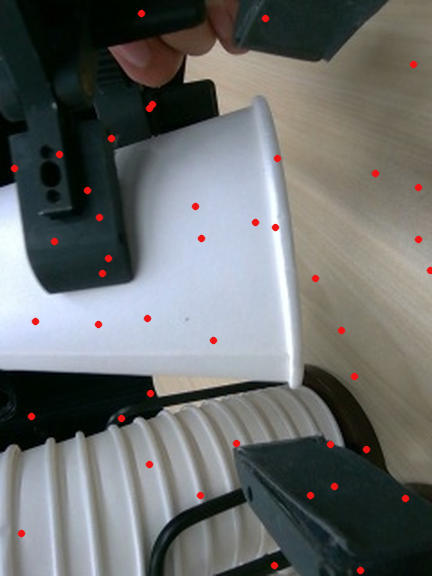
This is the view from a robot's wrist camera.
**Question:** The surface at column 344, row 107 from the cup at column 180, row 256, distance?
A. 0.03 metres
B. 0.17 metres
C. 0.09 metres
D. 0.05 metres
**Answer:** B. 0.17 metres

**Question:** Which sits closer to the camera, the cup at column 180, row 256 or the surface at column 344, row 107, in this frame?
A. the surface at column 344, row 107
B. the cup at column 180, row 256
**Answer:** B. the cup at column 180, row 256

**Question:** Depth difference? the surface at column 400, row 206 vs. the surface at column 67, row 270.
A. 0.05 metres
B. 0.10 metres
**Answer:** B. 0.10 metres

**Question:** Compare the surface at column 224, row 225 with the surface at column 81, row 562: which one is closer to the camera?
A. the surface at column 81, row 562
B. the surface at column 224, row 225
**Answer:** B. the surface at column 224, row 225

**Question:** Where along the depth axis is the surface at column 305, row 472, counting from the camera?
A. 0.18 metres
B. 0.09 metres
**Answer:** B. 0.09 metres

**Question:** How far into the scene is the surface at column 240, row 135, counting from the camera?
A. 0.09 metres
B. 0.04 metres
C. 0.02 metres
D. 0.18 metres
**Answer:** A. 0.09 metres

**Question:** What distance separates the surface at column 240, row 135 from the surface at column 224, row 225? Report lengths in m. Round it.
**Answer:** 0.02 metres

